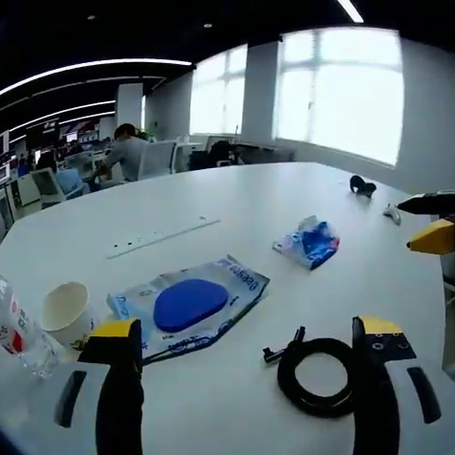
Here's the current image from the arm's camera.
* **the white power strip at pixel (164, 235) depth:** 43.3 cm
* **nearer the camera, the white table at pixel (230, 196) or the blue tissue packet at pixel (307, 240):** the blue tissue packet
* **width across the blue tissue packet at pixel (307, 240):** 8.2 cm
